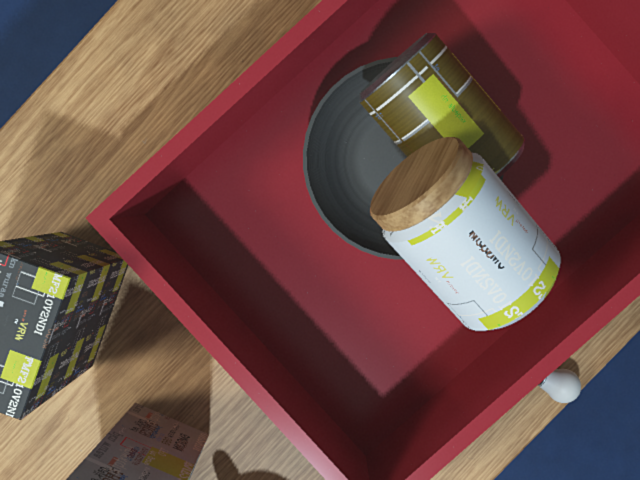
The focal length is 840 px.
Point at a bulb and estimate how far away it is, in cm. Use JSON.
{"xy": [562, 385], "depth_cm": 68.8}
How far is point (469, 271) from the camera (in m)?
0.546
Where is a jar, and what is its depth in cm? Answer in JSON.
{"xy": [466, 235], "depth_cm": 53.4}
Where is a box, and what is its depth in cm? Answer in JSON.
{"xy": [51, 314], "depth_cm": 54.3}
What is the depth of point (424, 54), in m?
0.589
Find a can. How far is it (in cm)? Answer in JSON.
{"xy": [439, 105], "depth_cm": 59.1}
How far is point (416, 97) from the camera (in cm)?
59.0
